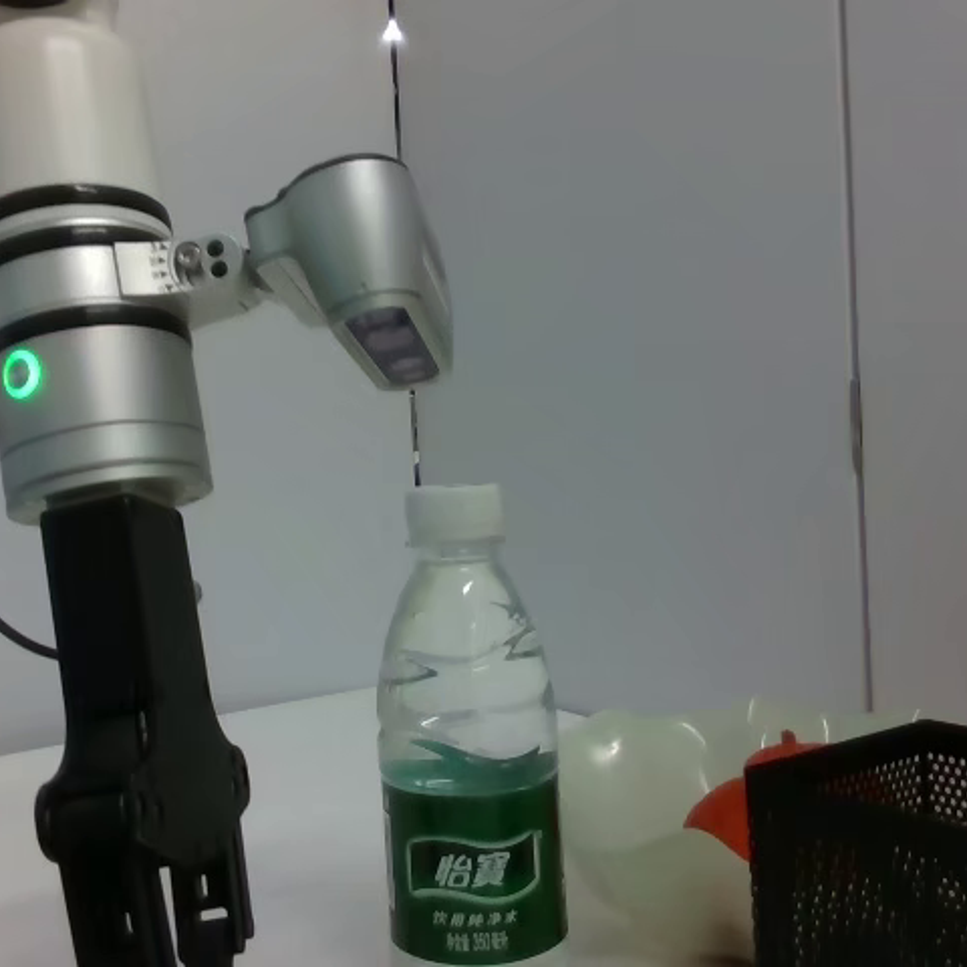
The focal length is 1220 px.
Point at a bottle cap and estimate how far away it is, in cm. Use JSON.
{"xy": [446, 514], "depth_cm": 39.2}
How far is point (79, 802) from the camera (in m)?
0.322
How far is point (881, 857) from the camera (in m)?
0.268
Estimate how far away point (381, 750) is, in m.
0.402
